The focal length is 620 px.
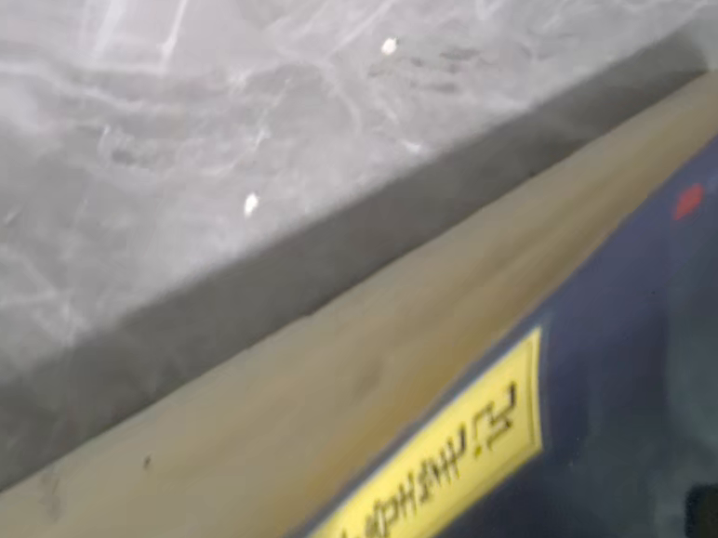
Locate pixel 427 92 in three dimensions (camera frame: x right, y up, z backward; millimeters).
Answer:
(11, 33, -140)

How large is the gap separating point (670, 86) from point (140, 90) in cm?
12.0

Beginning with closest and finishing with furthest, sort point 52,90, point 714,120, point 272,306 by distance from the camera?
point 52,90 → point 272,306 → point 714,120

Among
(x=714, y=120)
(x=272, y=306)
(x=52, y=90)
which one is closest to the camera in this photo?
(x=52, y=90)

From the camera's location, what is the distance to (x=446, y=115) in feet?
0.471

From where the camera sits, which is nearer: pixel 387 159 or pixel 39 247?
pixel 39 247

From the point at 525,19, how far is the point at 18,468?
0.436 ft

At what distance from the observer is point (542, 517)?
0.483 feet

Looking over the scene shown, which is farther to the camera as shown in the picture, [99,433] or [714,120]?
[714,120]

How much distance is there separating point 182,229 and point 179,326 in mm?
18

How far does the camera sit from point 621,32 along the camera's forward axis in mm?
163

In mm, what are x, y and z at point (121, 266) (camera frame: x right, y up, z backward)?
(-43, 1, -110)

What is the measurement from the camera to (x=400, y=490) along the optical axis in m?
0.116

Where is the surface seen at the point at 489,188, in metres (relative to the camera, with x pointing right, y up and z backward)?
(0.024, 0.016, -0.152)

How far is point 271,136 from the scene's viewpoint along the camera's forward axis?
0.404 ft

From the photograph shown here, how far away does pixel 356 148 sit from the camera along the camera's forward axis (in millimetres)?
133

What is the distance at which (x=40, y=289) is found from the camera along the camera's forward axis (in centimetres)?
10.2

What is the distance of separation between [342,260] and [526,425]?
44 mm

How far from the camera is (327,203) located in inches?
5.19

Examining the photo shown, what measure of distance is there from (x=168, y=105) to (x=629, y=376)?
10.4cm

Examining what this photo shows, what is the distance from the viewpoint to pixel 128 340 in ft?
0.370

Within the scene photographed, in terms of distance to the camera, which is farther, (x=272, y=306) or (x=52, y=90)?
(x=272, y=306)
